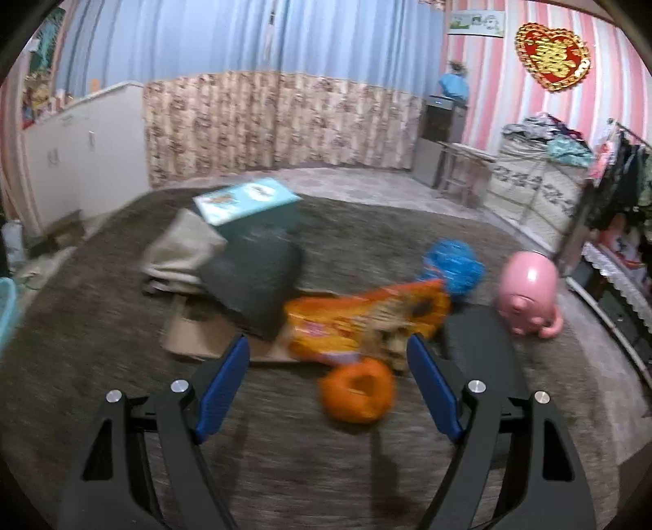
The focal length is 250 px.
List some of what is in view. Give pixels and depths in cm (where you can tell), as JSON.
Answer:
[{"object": "blue crumpled wad", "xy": [452, 265], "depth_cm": 21.2}, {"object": "pink piggy bank", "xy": [527, 294], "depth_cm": 19.2}, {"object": "dark grey cushion", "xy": [252, 281], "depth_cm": 17.2}, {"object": "teal box", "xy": [248, 204], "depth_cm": 26.9}, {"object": "orange snack bag", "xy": [366, 318]}, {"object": "beige cloth", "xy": [183, 253], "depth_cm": 21.5}]

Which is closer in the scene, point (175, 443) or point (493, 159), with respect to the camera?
point (175, 443)

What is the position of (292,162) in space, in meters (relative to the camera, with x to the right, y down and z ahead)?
(-0.329, -1.013, 2.265)

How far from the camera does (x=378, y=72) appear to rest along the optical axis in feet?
6.298

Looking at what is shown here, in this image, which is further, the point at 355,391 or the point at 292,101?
the point at 292,101

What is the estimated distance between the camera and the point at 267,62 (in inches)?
60.77

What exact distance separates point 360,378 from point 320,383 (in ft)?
0.115

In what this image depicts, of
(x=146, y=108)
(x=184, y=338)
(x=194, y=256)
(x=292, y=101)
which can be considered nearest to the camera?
(x=184, y=338)

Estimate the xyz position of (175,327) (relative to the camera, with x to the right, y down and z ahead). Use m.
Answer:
(-0.129, 0.050, 0.183)

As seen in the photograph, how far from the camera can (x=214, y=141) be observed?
71.78 inches

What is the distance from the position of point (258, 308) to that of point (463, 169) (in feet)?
8.759

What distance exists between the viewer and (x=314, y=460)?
0.393 feet

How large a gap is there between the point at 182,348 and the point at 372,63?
272.8 centimetres

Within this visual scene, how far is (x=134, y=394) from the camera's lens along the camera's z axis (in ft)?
0.419

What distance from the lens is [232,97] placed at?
1637 millimetres

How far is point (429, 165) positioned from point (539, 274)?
257.7cm

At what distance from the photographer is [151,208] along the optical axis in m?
0.325

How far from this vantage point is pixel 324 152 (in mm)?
2338
